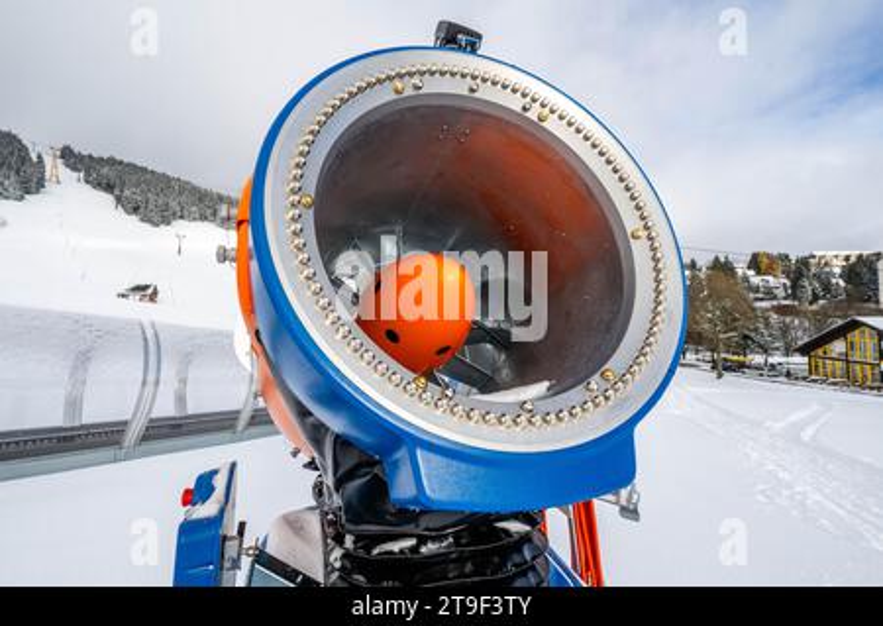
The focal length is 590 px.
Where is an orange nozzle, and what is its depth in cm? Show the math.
Position in the image: (418, 311)
Opposite edges: (389, 354), (454, 260)
Span in the image = sqrt((454 - 389)^2 + (354 - 260)^2) = 114 px
True span: about 23.9 cm
Depth = focal length * true span / span in the image = 590 * 23.9 / 114 = 123.7 cm
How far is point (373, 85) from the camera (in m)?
1.124
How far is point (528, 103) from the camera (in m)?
1.271
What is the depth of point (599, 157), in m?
1.297
